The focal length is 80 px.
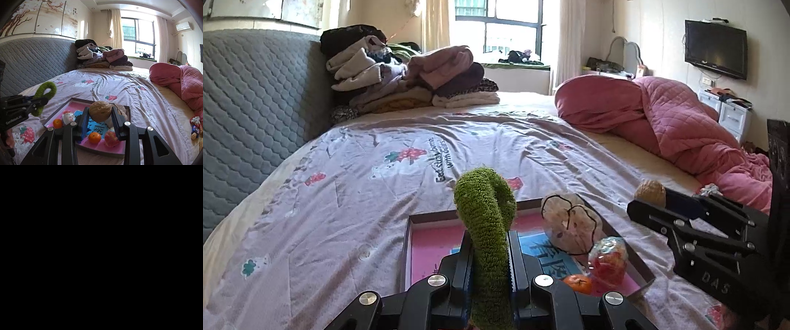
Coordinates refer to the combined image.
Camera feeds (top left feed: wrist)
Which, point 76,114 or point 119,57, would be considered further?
point 119,57

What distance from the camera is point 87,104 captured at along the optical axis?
38.3cm

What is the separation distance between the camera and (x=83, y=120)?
86mm

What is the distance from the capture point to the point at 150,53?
2672 mm

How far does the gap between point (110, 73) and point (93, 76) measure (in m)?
0.218

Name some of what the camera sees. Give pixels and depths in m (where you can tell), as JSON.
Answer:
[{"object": "wrapped ball", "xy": [67, 117], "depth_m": 0.242}, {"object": "walnut", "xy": [100, 111], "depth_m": 0.102}, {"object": "red wrapped fruit", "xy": [111, 137], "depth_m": 0.177}, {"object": "pink tray", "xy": [59, 110], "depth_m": 0.311}, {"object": "small toys", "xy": [195, 125]}]

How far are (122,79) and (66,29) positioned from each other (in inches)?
61.16

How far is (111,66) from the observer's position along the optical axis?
1207 millimetres

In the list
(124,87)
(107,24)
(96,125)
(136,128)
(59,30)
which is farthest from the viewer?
(107,24)

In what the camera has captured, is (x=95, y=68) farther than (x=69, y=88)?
Yes

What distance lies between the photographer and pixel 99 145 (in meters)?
0.188

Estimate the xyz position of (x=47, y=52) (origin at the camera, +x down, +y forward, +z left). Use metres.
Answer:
(-0.461, 0.731, 0.669)

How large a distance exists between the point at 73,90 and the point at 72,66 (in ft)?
2.841

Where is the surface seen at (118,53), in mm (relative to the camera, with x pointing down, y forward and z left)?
(-546, 1110, -274)

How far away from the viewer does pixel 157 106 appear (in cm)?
34.3

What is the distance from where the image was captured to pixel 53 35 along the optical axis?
36.53 inches

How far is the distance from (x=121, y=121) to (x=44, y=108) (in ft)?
1.336

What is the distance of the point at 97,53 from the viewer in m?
1.286
